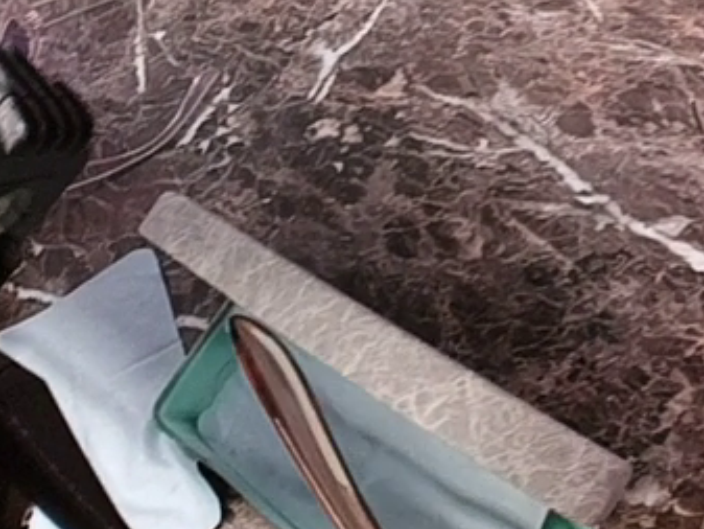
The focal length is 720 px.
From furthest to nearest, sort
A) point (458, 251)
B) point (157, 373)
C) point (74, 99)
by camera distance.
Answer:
point (157, 373) → point (458, 251) → point (74, 99)

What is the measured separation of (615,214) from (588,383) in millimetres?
65

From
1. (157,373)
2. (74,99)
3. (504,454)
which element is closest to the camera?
(74,99)

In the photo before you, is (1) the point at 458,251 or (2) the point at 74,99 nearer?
(2) the point at 74,99

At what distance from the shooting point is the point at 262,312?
0.626 feet

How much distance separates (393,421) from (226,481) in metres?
0.07

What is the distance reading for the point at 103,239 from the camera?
1.120 feet

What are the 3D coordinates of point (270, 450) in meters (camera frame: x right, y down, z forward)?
(-0.031, 0.069, 0.259)

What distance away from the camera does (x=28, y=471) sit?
0.498 ft

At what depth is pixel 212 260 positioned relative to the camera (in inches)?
7.98

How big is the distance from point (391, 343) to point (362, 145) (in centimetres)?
15.2

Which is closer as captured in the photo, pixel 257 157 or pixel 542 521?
pixel 542 521

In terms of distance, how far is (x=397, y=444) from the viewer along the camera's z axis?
0.24 m

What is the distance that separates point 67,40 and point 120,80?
78mm

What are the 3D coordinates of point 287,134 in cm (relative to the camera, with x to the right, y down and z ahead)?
(-3.0, -5.9, 32.4)

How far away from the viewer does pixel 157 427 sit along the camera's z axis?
0.938 feet

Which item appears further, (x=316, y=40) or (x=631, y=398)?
(x=316, y=40)

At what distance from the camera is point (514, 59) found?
296 millimetres

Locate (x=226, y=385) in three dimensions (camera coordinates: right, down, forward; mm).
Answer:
(-50, 48, 278)

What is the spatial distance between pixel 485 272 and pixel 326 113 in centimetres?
11.0

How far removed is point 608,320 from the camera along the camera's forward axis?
9.37 inches

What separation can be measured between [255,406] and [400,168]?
113 millimetres

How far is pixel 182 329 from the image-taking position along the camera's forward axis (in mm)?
302
